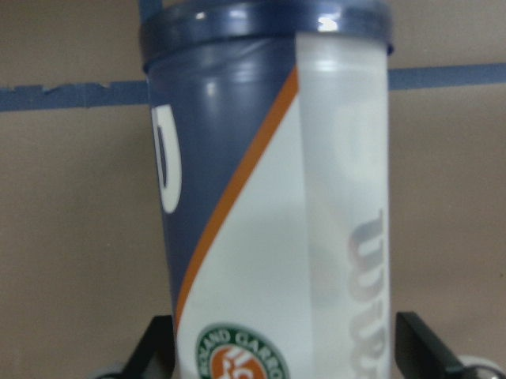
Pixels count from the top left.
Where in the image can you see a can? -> <262, 237>
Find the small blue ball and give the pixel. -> This photo doesn't show any small blue ball.
